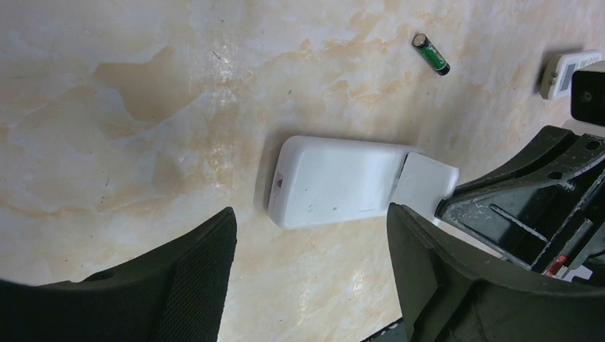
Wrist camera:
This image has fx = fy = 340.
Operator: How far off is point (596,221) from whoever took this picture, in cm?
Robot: Maybe 21.4 cm.
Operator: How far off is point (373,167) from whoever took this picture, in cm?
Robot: Maybe 21.9 cm.
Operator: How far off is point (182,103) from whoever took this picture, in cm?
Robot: Maybe 15.2 cm.
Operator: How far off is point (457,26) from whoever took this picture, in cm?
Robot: Maybe 24.9 cm.
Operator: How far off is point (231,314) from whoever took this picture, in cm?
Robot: Maybe 21.6 cm.
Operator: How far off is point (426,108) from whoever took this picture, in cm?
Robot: Maybe 26.4 cm.
